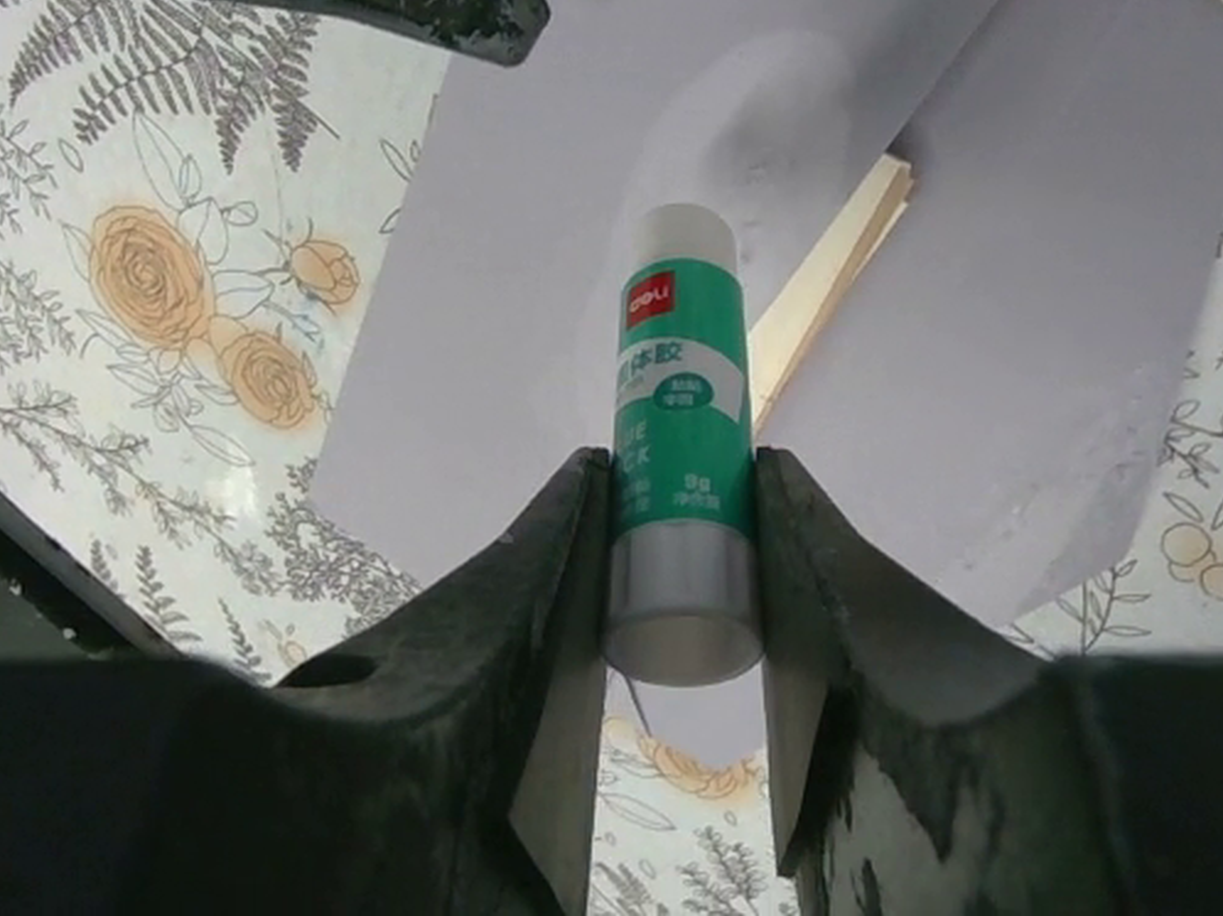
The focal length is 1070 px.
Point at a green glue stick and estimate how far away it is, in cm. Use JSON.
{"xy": [683, 597], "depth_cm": 12.1}
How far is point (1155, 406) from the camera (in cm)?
19.9
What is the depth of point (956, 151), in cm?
19.3
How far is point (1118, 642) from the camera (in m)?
0.220
